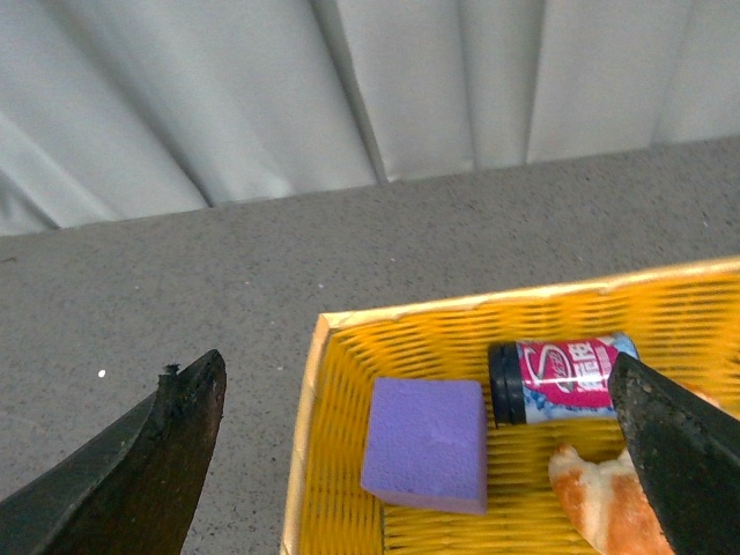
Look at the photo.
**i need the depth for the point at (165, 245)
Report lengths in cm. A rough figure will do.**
47 cm

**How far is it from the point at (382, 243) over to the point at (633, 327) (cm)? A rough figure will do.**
20 cm

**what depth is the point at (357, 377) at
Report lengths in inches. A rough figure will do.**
12 in

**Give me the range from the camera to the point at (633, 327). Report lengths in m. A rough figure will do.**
0.27 m

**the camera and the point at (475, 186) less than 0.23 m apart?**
no

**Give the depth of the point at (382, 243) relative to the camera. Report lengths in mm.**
397 mm

